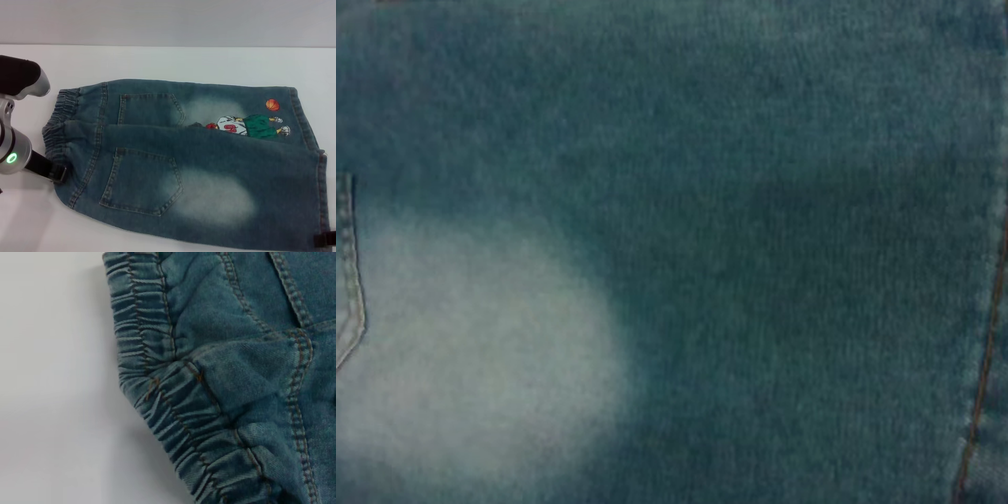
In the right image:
From the lens, point (456, 88) is about 0.25 m away.
Comparing point (995, 322) and point (336, 381), the more distant object is point (336, 381).
In camera coordinates, point (642, 332) has a depth of 0.22 m.
From point (642, 332) to point (456, 88) it is 0.09 m.
The camera sees point (736, 422) at a depth of 0.20 m.
The camera is separated from point (759, 344) by 0.20 m.
The distance between the lens and point (726, 109) is 0.21 m.
